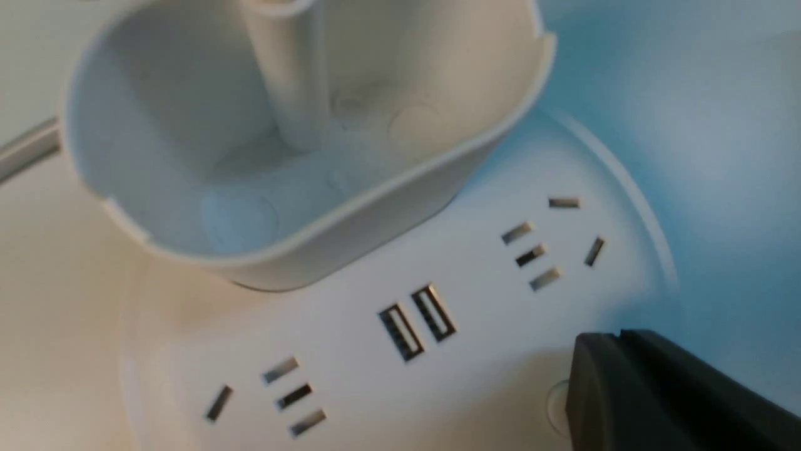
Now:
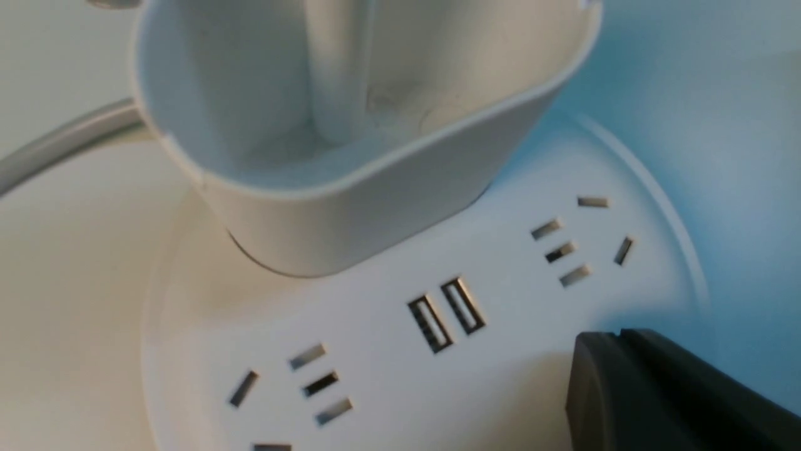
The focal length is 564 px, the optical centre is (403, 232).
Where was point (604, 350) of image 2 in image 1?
on the gripper
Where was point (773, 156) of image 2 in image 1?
[753, 140]
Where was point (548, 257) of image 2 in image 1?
[518, 260]
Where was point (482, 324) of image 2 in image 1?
[452, 331]
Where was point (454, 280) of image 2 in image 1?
[425, 288]
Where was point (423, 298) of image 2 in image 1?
[394, 306]
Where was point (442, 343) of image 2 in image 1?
[413, 350]
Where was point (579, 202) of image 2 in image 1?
[550, 203]
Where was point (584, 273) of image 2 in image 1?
[555, 276]
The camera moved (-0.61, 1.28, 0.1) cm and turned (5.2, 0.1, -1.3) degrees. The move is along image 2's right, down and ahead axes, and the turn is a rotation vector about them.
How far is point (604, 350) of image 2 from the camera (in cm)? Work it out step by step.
Match in image 1: it moves with the camera, so can't triangulate
Depth ≈ 10.6 cm
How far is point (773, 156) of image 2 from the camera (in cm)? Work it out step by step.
Match in image 1: (753, 140)
Lens distortion: small
Corrected for the turn = (753, 140) rotated by (-5.2, -0.1, 1.3) degrees = (750, 200)
Parallax in y = 200 − 156 = 44 px
Pixels from centre = 200 − 232 = -32 px
Depth = (focal length × move down − pixels from centre × move ahead) ÷ parallax = (564 × 1.28 − (-32) × 0.1) ÷ 44 = (721.92 − (-3.2)) ÷ 44 = 725.12 ÷ 44 = 16.5 cm
